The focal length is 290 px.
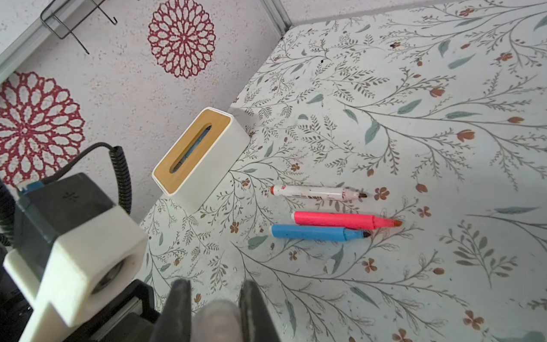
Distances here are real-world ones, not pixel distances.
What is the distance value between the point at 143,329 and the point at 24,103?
523mm

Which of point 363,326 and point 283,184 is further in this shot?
point 283,184

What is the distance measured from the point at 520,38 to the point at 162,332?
1.608ft

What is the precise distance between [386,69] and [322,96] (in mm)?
101

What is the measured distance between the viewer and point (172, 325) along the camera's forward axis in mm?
69

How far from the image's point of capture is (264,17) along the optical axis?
0.743 meters

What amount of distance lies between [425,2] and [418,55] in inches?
5.99

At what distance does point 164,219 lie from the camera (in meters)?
0.550

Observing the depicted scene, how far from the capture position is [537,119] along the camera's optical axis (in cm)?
33.8

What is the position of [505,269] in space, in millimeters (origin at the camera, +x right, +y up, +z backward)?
(182, -71, -290)

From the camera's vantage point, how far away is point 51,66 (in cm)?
45.6

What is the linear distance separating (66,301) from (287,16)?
79.6 centimetres

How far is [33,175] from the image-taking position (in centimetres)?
48.9

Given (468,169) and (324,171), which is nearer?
(468,169)

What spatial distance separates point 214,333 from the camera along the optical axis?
0.074 m

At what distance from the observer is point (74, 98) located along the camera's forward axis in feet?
1.635

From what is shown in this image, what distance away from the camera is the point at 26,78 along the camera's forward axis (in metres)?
0.435

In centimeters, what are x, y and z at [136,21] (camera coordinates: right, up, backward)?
(-28.8, 29.4, -53.3)

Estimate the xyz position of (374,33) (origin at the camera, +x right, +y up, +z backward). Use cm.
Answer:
(17.4, 23.2, -53.6)

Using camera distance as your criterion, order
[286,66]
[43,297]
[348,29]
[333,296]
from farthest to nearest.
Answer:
[286,66] > [348,29] > [333,296] > [43,297]

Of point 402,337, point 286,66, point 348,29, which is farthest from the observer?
point 286,66

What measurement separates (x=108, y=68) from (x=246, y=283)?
23.28 inches

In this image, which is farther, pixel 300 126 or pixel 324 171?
pixel 300 126
